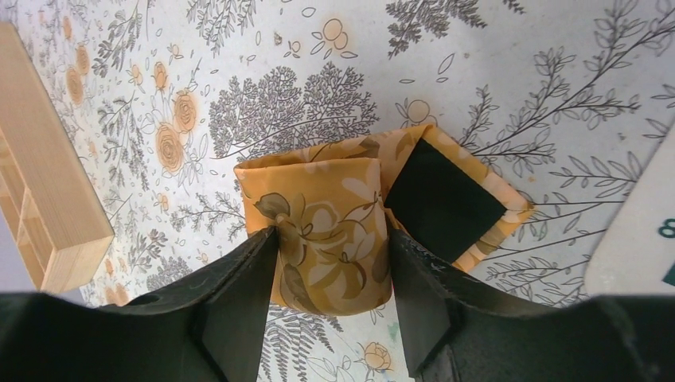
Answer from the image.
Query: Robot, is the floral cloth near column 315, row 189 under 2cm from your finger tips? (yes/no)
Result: no
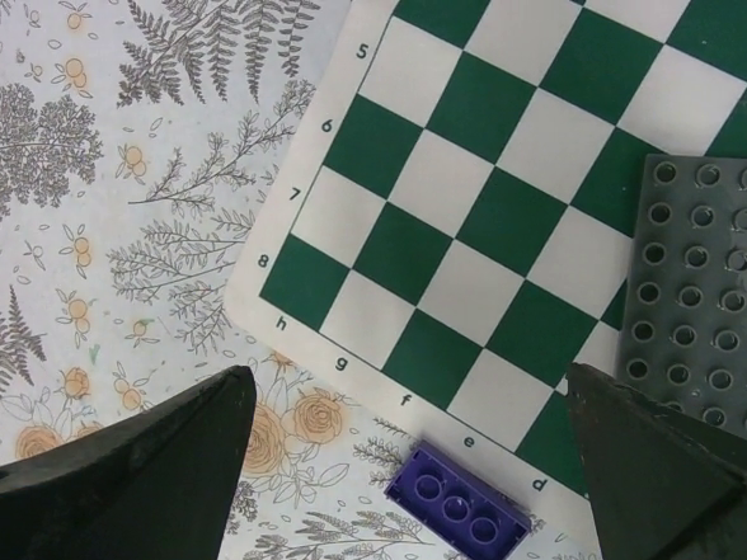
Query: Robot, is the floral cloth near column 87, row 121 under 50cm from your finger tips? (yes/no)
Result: yes
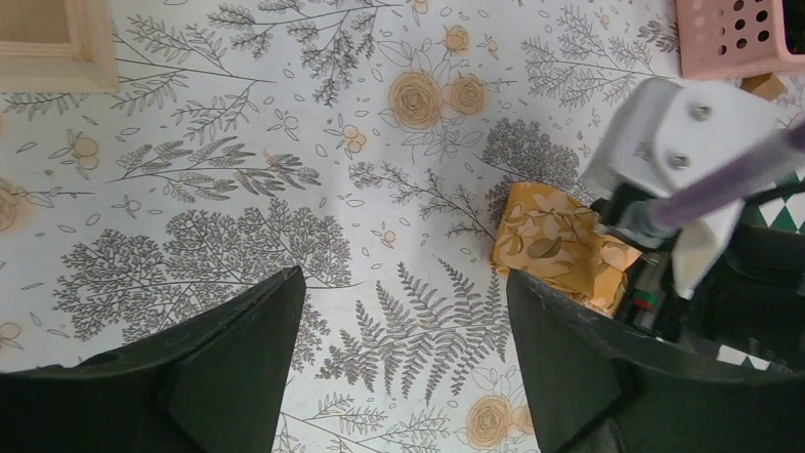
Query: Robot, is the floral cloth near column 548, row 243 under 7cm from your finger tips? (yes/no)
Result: no
